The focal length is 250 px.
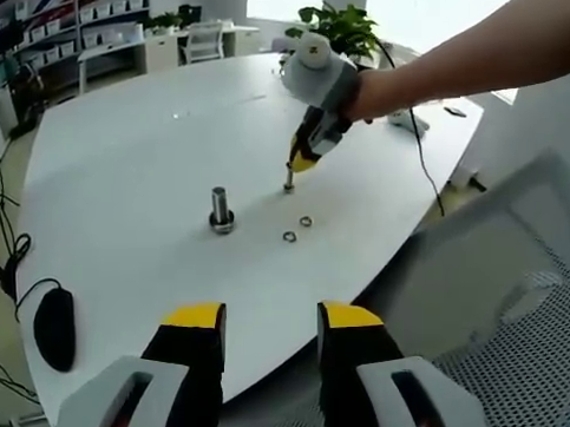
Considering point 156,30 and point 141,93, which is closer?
point 141,93

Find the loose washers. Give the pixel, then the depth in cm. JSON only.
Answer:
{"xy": [290, 236], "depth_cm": 36.2}

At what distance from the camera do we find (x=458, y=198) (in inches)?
64.64

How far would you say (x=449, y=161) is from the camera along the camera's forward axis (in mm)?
594

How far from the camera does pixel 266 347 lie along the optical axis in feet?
0.815

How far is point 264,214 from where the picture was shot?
38.5 centimetres

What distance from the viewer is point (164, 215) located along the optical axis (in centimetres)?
35.8

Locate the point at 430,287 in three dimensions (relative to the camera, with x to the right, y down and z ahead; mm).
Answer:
(190, 99, 275)

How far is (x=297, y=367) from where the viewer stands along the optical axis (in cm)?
23.9

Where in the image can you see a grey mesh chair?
[512,308]

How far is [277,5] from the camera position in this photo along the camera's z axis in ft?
9.304

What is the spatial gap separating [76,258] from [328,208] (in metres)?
0.415

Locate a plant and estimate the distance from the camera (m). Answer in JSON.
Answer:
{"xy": [341, 25], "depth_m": 0.851}

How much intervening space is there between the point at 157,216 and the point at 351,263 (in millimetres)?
300

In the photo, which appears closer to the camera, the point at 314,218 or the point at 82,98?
the point at 314,218

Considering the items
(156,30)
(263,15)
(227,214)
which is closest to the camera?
(227,214)

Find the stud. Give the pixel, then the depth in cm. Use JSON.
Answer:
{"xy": [220, 209], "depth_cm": 32.7}

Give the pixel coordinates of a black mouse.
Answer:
[54,329]

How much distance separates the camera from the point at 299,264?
0.330 meters

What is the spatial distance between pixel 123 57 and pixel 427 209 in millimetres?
4581

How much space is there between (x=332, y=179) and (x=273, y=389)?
1.202 ft

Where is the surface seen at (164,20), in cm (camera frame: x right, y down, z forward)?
(-155.0, -252.8, 225.9)
